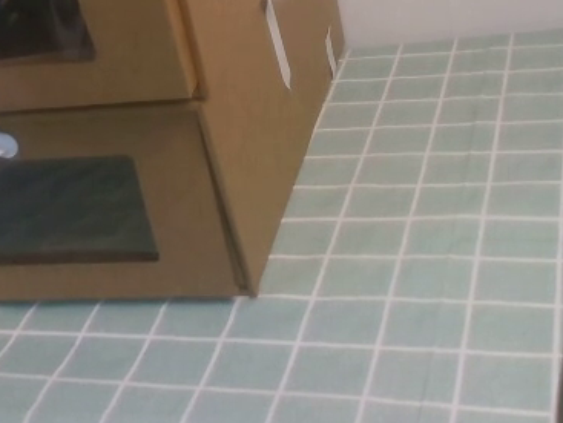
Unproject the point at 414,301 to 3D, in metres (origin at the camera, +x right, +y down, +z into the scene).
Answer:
(0.079, 0.053, 0.547)

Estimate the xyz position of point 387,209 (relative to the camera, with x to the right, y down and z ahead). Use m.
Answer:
(0.072, -0.002, 0.628)

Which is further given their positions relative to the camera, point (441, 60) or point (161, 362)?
point (441, 60)

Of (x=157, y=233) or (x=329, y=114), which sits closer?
(x=157, y=233)

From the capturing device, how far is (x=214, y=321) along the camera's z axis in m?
0.57

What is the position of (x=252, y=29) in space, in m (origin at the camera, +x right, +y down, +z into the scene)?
(-0.018, -0.115, 0.582)

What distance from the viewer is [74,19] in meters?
0.49

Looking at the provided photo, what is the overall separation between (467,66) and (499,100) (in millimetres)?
66

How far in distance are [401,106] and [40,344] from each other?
33.2 centimetres

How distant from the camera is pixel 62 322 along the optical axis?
1.980ft

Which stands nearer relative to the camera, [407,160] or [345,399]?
[345,399]

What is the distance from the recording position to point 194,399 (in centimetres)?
52.1

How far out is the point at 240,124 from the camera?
55.9 centimetres

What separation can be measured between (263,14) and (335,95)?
0.596 feet

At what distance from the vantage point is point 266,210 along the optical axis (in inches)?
24.01

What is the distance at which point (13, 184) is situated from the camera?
1.877ft

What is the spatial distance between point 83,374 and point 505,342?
0.809 ft

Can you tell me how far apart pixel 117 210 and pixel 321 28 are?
0.28 m

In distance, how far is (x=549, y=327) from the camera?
0.51m

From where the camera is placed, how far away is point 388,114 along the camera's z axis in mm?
728

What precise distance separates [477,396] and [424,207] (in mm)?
171
